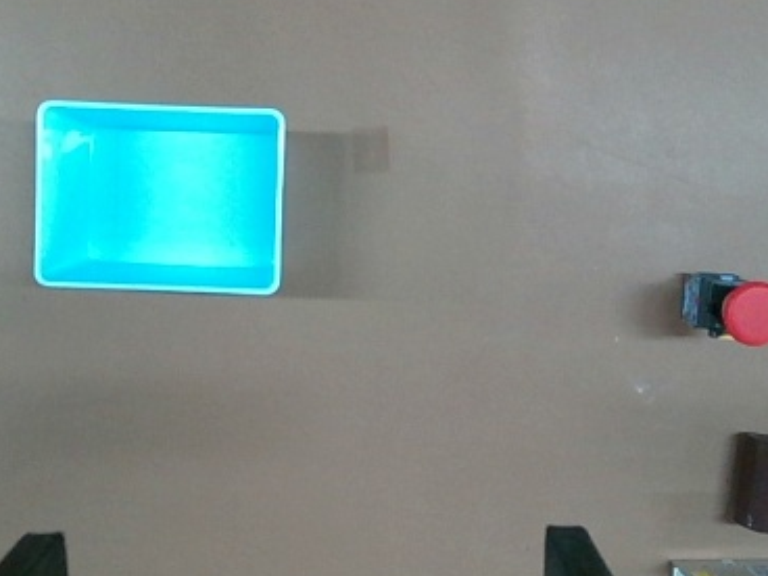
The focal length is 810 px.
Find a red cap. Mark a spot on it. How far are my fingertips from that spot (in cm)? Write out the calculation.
Where the fingertips would meet: at (310, 548), depth ~ 16.4 cm
Red cap: at (756, 312), depth ~ 46.9 cm
Ahead = object depth - fingertip depth = 46.9 - 16.4 = 30.5 cm
Right of the fingertips ~ 24.0 cm
Down from the fingertips ~ -2.2 cm
Distance = sqrt(ahead**2 + right**2 + down**2) = sqrt(30.5**2 + 24.0**2 + (-2.2)**2) = 38.9 cm
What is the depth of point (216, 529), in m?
0.547
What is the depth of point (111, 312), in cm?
53.8
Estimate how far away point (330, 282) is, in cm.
53.9
